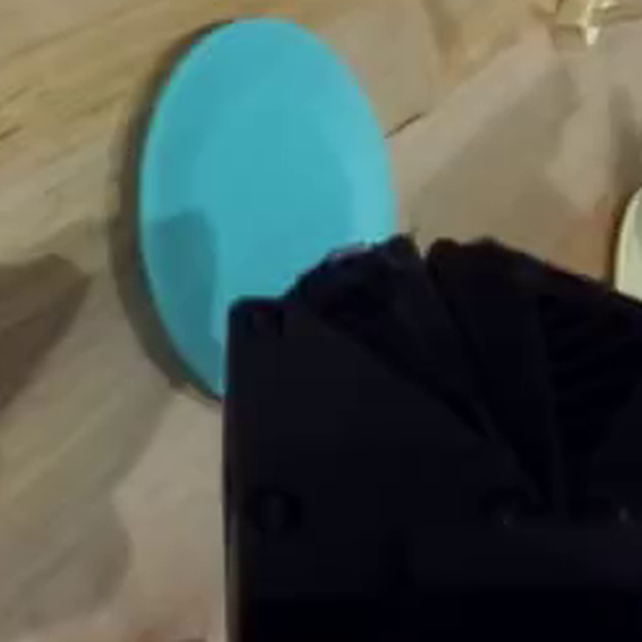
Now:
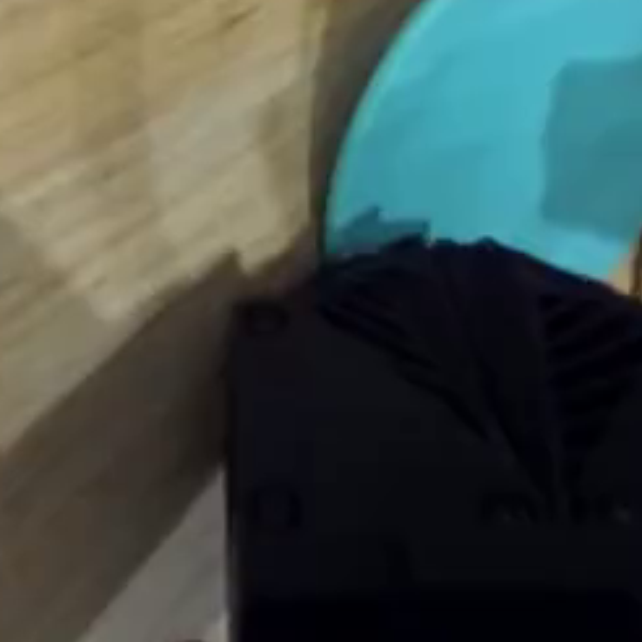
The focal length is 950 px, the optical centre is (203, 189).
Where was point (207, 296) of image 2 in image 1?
[14, 341]
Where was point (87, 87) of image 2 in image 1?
out of view
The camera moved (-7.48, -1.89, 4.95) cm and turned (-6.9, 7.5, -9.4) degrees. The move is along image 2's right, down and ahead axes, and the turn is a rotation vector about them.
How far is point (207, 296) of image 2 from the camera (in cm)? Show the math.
Match in image 1: (14, 341)
Lens distortion: small
With the camera's turn undone = (14, 341) rotated by (6.9, -7.5, 9.4) degrees = (-130, 185)
Disparity in x = -130 − 207 = -337 px
Pixels from centre = -130 − 203 = -333 px
Depth = (focal length × move right − pixels from centre × move ahead) / disparity = (950 × (-7.48) − (-333) × 4.95) / (-337) = (-7106 − (-1648.35)) / (-337) = -5457.65 / (-337) = 16.2 cm
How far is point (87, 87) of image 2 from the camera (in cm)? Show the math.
Match in image 1: out of view, so can't triangulate
Depth ≈ 13.1 cm
